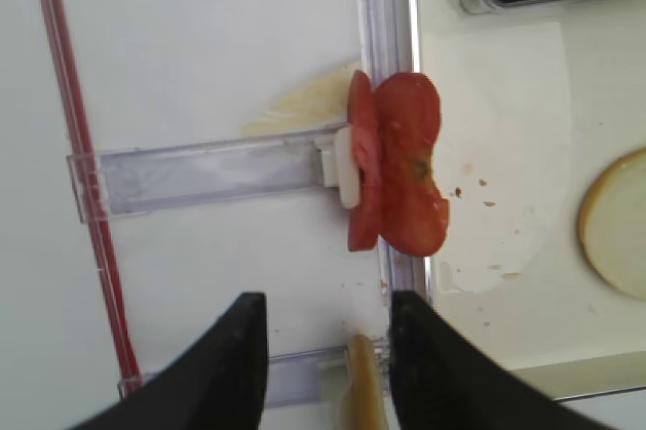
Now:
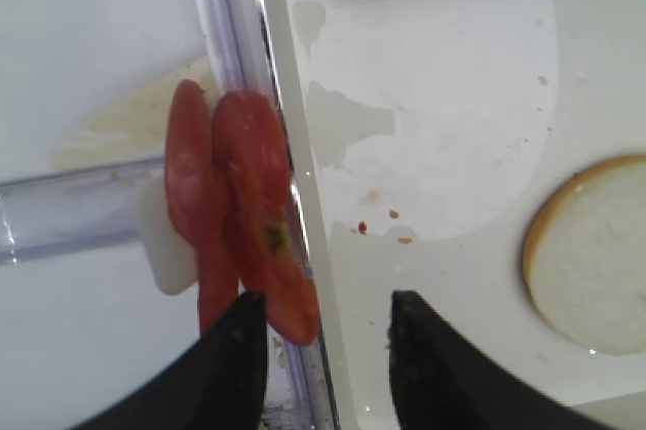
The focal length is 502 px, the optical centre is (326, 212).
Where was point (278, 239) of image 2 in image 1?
[426, 170]
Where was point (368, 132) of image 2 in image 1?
[467, 119]
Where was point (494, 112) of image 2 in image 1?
[560, 108]
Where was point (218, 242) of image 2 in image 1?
[379, 174]
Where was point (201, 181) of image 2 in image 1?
[374, 130]
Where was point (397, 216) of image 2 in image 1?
[485, 184]
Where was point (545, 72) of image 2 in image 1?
[598, 80]
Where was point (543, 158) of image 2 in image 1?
[596, 144]
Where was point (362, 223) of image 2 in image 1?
[458, 188]
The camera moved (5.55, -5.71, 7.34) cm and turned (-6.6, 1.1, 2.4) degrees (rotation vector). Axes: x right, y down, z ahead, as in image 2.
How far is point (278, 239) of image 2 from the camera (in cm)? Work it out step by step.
Same point in image 1: (426, 170)
Lens distortion: small
Corrected for the turn = (426, 170) rotated by (6.6, -1.1, -2.4) degrees = (415, 107)
Parallax in x = 415 - 278 = 137 px
Pixels from centre = 415 - 326 = 89 px
Depth = (focal length * move right - pixels from centre * move ahead) / parallax = (502 * 5.55 - 89 * 7.34) / 137 = (2786.1 - 653.26) / 137 = 2132.84 / 137 = 15.6 cm
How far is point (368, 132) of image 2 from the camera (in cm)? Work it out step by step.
Same point in image 1: (467, 119)
Lens distortion: small
Corrected for the turn = (467, 119) rotated by (6.6, -1.1, -2.4) degrees = (455, 52)
Parallax in x = 455 - 368 = 87 px
Pixels from centre = 455 - 326 = 129 px
Depth = (focal length * move right - pixels from centre * move ahead) / parallax = (502 * 5.55 - 129 * 7.34) / 87 = (2786.1 - 946.86) / 87 = 1839.24 / 87 = 21.1 cm
